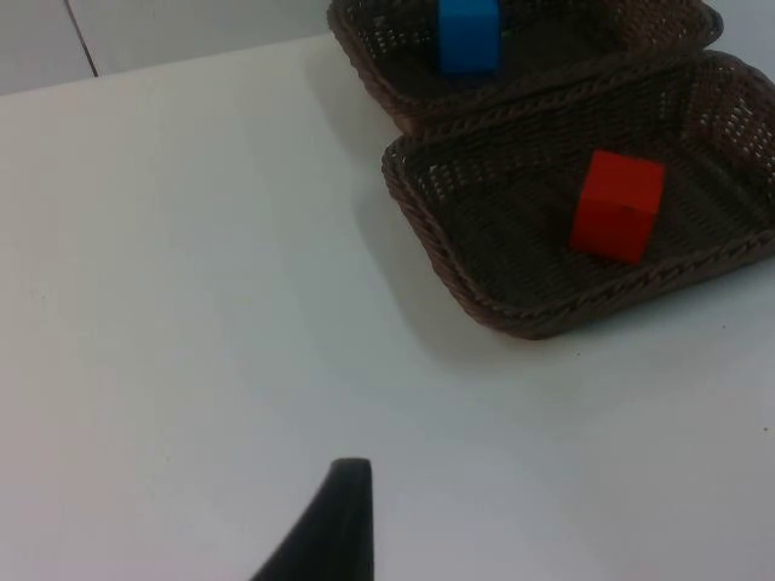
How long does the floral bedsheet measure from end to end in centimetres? can't see any floral bedsheet
